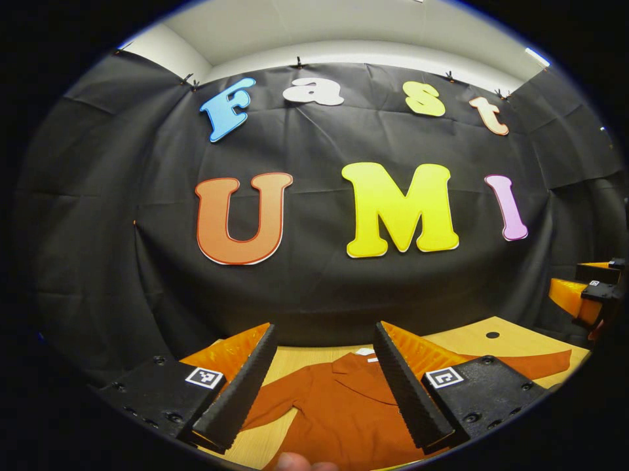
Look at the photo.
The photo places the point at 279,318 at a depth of 0.544 meters.
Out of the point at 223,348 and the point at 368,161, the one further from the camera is the point at 368,161.
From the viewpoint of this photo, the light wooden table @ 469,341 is 0.425 meters away.
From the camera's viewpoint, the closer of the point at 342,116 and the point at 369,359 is the point at 369,359.
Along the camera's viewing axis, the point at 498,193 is 0.460 meters out.
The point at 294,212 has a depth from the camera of 0.557 meters.
